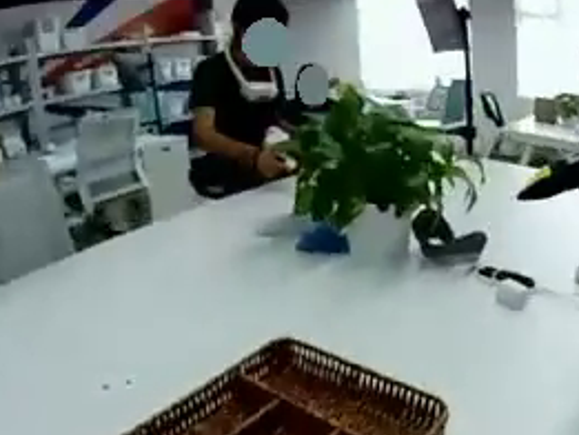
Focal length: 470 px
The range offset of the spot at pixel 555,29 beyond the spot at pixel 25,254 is 3.33 meters.
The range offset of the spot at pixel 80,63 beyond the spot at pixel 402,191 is 4.08 meters.
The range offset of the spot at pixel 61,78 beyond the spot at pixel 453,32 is 2.79 meters.
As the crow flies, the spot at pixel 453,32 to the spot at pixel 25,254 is 1.96 meters.
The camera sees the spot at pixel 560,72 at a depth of 4.51 meters.
